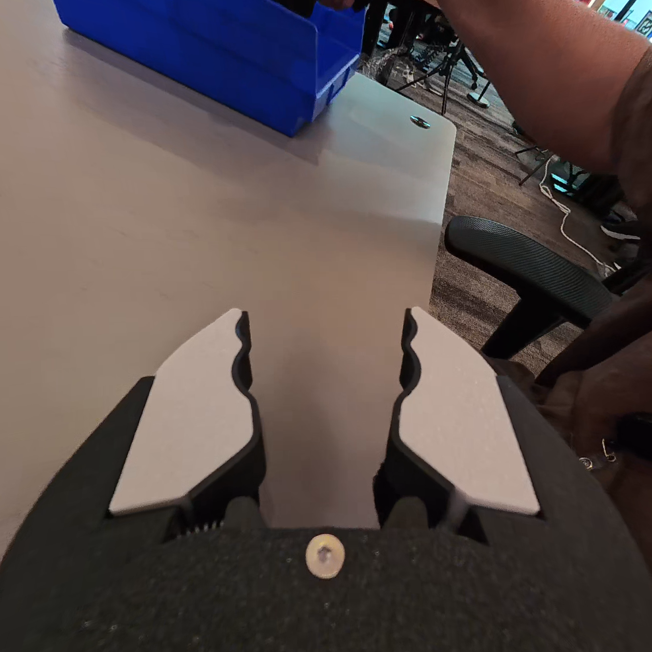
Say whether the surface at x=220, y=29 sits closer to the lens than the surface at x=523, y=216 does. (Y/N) Y.
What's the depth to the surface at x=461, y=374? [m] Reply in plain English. I'd estimate 0.089 meters.
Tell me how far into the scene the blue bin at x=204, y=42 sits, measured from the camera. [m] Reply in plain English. Close to 0.316 meters.
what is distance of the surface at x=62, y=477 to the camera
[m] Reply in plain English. 0.064 meters.
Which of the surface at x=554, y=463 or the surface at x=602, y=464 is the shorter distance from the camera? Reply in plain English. Should be the surface at x=554, y=463.
